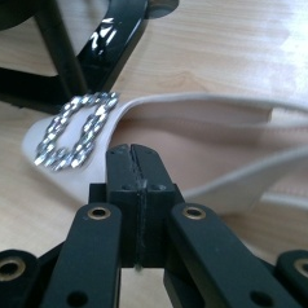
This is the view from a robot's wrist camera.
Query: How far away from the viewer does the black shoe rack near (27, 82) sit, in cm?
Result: about 22.2 cm
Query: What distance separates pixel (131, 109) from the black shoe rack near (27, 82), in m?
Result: about 0.113 m
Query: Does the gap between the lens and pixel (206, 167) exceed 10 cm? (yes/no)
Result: yes
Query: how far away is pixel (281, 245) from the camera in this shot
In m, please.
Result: about 0.158 m
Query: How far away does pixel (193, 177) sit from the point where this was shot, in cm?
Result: about 16.8 cm
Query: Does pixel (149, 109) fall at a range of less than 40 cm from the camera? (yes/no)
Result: yes
